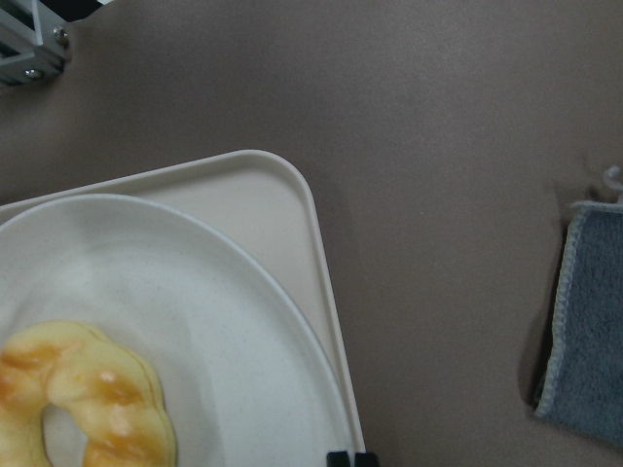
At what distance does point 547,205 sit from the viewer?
22.6cm

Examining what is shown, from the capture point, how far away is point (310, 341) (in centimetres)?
16.9

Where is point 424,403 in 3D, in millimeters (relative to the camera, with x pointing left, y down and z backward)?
(-57, 87, -227)

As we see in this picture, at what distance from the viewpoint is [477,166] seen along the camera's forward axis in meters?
0.231

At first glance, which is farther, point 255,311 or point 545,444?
point 545,444

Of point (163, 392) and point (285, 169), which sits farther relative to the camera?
point (285, 169)

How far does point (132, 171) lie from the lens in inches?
9.85

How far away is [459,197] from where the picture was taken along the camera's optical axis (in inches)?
9.11

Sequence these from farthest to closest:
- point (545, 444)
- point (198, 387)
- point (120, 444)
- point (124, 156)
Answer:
point (124, 156), point (545, 444), point (198, 387), point (120, 444)

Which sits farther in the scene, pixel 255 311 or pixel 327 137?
pixel 327 137

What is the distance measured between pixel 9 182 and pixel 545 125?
0.295m

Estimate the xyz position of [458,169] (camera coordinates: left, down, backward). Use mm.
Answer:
(-75, -32, -232)

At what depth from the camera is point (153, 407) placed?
18.6 cm

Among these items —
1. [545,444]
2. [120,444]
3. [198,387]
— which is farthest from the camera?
[545,444]

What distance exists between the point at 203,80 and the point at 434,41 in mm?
126

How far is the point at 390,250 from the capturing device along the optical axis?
234mm

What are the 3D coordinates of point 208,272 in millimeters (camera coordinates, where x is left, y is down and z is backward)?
(44, 17, -189)

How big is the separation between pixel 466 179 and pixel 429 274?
2.07 inches

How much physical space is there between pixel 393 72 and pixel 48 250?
0.618 ft

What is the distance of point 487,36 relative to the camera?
23.4 cm

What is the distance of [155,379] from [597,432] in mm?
202

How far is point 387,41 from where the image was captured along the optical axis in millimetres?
240

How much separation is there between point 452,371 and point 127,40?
253 mm
